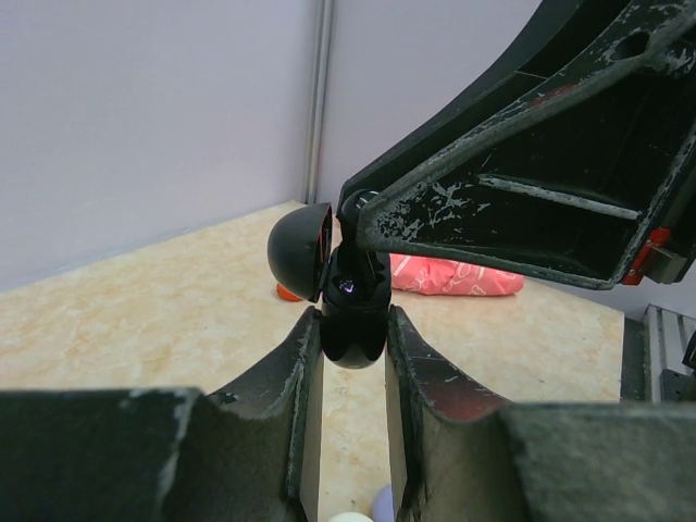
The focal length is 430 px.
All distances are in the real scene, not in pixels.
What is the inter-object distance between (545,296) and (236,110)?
2.085 ft

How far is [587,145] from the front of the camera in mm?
118

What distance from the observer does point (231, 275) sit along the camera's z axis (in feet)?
2.13

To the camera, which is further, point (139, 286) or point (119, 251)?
point (119, 251)

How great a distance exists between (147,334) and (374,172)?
0.46m

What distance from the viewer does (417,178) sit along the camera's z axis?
0.11m

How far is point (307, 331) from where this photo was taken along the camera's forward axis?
0.12 m

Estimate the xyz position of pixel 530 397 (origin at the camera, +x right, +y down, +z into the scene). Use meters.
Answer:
(0.202, 0.155, 0.482)

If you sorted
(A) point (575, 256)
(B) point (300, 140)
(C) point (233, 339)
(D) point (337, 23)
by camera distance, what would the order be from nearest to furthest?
(A) point (575, 256) < (C) point (233, 339) < (D) point (337, 23) < (B) point (300, 140)

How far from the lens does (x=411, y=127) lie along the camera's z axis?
0.86 metres

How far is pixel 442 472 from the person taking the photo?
5.6 centimetres

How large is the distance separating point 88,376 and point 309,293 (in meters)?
0.41

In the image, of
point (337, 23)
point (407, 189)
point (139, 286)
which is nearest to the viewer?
point (407, 189)

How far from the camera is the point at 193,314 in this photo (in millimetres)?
546

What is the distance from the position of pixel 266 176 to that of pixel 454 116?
82.3 centimetres

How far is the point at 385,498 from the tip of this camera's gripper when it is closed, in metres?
0.25

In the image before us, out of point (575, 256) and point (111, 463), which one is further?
point (575, 256)

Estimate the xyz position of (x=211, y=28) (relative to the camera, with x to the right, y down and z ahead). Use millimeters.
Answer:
(-227, -372, 672)

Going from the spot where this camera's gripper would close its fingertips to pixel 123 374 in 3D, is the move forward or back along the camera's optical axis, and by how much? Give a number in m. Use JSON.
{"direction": "forward", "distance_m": 0.287}

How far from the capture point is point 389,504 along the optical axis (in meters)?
0.33

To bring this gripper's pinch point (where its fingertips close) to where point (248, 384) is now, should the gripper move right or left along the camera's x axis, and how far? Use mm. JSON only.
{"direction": "left", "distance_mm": 21}

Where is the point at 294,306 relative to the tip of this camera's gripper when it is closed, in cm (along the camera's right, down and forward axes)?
(-8.4, 4.3, 44.6)

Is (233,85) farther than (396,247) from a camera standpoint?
Yes

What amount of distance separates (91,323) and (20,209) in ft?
0.60

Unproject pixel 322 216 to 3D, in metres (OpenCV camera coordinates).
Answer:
(-0.009, -0.014, 0.130)

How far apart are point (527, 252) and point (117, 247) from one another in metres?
0.69

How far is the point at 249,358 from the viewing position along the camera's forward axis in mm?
485
